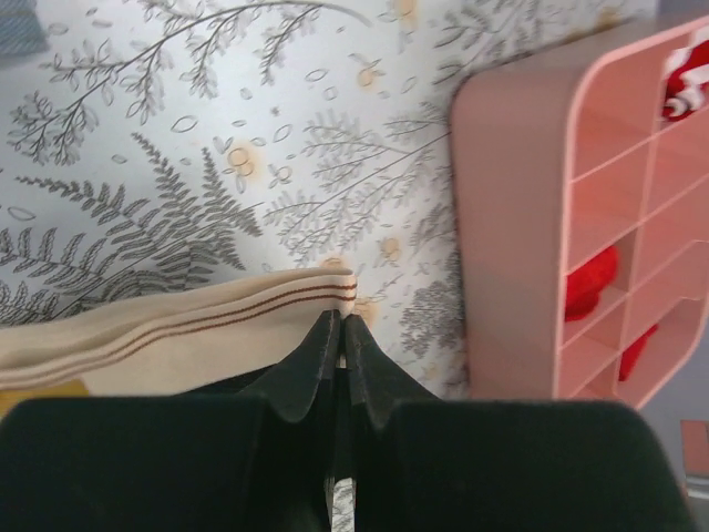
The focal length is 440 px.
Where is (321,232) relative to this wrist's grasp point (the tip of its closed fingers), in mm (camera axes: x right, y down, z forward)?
(-12, -38, 86)

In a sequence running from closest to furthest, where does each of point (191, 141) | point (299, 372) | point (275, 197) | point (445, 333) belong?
point (299, 372)
point (191, 141)
point (275, 197)
point (445, 333)

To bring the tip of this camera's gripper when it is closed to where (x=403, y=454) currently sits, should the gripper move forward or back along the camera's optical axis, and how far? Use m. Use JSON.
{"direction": "back", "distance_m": 0.117}

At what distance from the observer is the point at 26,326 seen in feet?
0.553

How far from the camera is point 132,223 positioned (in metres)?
0.181

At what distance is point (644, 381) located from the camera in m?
0.387

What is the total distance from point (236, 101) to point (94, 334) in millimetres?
113

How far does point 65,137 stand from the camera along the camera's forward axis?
159 millimetres

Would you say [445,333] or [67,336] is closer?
[67,336]

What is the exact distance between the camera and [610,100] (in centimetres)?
27.5

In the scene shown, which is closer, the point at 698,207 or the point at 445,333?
the point at 445,333

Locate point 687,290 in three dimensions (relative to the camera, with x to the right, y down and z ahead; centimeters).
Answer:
(30.9, 1.9, 38.8)

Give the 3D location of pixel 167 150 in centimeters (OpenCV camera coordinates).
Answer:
(-7.4, -5.0, 18.0)

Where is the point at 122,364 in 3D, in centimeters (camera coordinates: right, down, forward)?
(-8.8, 3.7, 17.1)

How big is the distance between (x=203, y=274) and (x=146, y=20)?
106 mm

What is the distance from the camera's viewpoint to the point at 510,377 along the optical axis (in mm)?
307

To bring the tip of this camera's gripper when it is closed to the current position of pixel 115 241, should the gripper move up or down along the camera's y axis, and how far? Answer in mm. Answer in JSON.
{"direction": "up", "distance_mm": 30}

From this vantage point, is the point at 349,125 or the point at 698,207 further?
the point at 698,207

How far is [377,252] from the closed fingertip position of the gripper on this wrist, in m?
0.118

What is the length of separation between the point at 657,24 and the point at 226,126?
25.6 centimetres

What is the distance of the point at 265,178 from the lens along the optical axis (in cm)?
20.8

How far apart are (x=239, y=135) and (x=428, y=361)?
0.704 ft

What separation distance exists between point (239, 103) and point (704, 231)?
388mm

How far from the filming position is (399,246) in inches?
10.68

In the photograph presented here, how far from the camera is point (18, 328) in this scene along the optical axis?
0.168 meters

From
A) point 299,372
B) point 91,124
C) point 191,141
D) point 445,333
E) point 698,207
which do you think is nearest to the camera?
point 299,372
